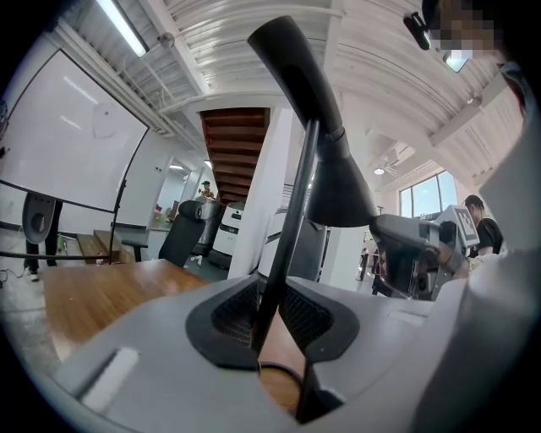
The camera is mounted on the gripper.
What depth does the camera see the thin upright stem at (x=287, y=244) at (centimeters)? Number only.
9.4
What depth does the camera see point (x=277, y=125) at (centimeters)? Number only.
141.9
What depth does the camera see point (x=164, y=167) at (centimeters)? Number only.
265.2
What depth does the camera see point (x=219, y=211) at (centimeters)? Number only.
242.2
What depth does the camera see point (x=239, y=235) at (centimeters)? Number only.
120.7
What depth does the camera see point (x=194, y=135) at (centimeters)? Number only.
247.5
